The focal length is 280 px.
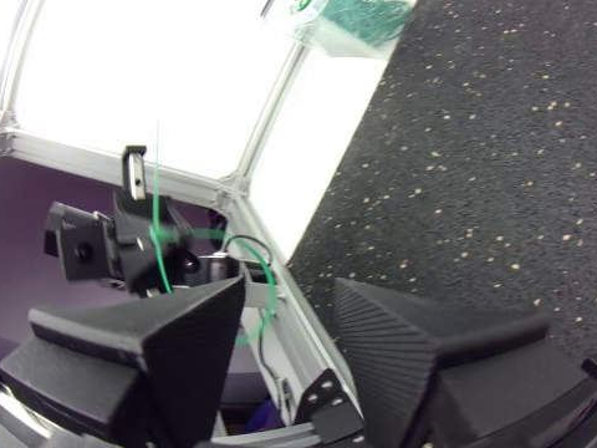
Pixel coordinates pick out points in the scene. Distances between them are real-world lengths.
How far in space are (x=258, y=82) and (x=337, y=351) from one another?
2.201 feet

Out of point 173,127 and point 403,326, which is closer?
point 403,326

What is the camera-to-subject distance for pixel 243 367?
1339 millimetres

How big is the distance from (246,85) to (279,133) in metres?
0.17

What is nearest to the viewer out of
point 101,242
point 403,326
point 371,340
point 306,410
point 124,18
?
point 403,326

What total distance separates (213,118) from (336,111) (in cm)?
36.6

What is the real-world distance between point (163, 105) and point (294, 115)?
342 mm

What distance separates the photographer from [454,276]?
0.26 m

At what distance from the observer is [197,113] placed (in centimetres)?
67.5

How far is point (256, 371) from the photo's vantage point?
4.411 feet

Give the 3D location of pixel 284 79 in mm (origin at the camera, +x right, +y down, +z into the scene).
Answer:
(-37, -385, 684)

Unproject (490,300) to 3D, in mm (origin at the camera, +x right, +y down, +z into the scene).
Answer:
(185, 76, 220)

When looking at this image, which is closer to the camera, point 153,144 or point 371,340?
point 371,340

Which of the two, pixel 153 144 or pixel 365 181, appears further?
pixel 153 144

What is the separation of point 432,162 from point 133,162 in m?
0.32

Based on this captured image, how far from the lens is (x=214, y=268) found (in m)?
0.43

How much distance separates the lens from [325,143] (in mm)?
515

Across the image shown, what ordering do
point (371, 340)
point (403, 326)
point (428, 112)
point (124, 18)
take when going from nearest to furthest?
point (403, 326), point (371, 340), point (428, 112), point (124, 18)

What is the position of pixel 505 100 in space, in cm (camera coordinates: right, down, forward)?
(22.8, -13.1, 22.6)

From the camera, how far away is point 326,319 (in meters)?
0.41

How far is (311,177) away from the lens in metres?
0.53

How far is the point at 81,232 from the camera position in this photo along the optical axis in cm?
18.2

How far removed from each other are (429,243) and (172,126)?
0.67 meters
